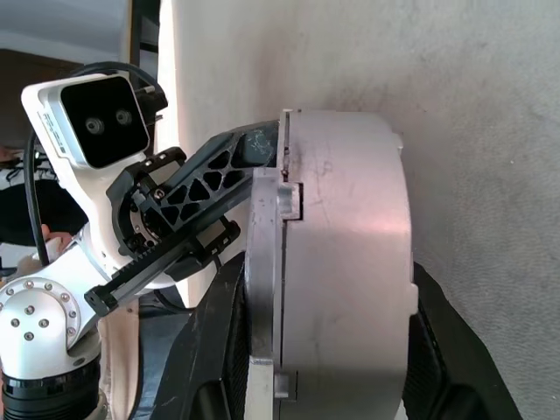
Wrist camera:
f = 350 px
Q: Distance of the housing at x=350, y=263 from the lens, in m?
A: 0.064
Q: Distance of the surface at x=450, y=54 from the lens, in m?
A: 0.113
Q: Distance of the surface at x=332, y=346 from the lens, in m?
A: 0.063
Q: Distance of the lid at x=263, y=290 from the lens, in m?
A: 0.074
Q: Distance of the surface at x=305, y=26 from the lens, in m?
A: 0.191
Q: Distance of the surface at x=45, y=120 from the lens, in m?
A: 0.155
